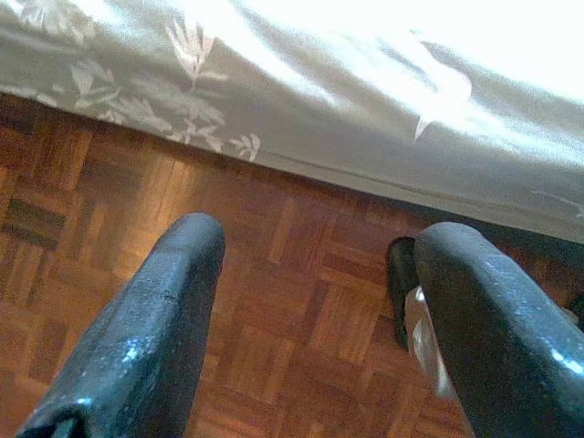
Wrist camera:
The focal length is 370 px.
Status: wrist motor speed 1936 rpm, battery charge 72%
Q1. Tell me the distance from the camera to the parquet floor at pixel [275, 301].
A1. That's 69.8 centimeters.

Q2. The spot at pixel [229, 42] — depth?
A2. Close to 27.6 centimeters.

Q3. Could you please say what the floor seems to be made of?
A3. Wood, by the look of it

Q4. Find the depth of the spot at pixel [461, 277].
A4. Maybe 7.8 centimeters.

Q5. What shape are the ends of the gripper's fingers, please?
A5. The ends of the gripper's fingers are rounded.

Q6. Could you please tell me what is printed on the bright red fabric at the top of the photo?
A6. The fabric is actually a pale, silvery white rather than bright red, and it has a leafy plant pattern.

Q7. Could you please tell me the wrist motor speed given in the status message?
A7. The wrist motor speed is given as 1936 rpm.

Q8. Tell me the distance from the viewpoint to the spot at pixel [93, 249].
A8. Approximately 72.8 centimeters.

